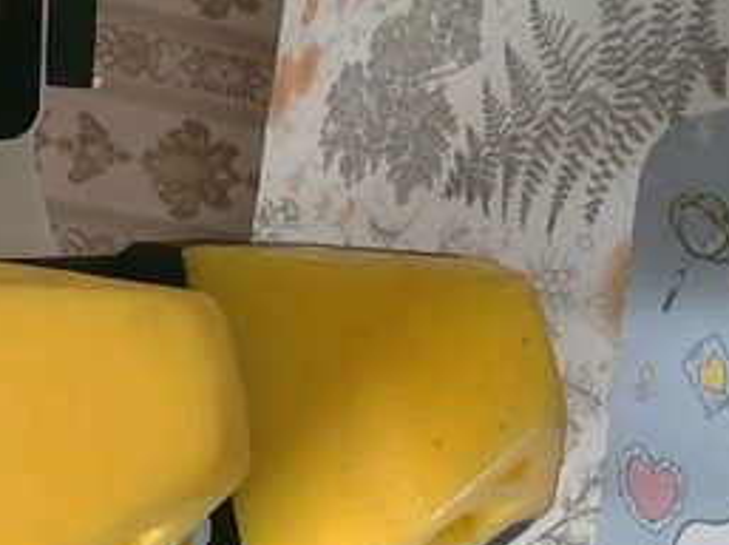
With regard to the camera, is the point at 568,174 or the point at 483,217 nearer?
the point at 568,174

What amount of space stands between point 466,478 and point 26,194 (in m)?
0.09

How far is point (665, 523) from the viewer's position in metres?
0.24

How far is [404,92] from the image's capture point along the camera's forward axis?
53.7cm

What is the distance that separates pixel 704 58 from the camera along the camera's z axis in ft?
1.19

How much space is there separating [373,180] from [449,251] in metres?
0.09

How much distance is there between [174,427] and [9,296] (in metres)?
0.02

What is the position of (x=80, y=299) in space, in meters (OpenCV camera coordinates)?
(-0.022, 0.002, 0.084)

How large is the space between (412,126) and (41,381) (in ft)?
1.47

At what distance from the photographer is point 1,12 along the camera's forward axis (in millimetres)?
162

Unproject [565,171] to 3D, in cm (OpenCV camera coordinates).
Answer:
(7.0, -3.6, 41.5)

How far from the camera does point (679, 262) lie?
0.805ft

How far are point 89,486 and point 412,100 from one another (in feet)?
1.50

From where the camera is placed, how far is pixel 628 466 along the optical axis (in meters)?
0.25

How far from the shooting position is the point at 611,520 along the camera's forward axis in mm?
252

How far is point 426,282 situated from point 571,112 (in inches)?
12.18

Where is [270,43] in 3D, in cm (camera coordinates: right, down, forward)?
(-6.8, -16.2, 79.3)

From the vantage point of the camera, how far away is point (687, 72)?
367mm

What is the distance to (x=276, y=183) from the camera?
26.23 inches
